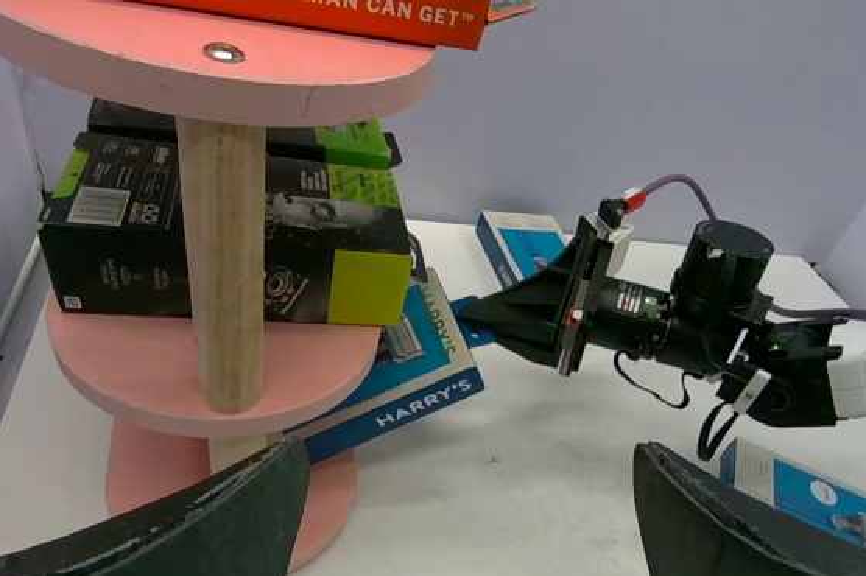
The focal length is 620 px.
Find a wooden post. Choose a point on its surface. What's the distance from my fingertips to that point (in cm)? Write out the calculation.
Where the fingertips would meet: pixel (473, 451), depth ≈ 14.9 cm
Wooden post: pixel (221, 156), depth ≈ 21.2 cm
Ahead = object depth - fingertip depth = 21.2 - 14.9 = 6.3 cm
Right of the fingertips ≈ -9.0 cm
Down from the fingertips ≈ -9.5 cm
Total distance = √(ahead² + right² + down²) = √(6.3² + (-9.0)² + (-9.5)²) = 14.5 cm
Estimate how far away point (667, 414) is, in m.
0.69
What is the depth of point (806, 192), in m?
0.98
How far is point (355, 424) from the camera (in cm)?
44.7
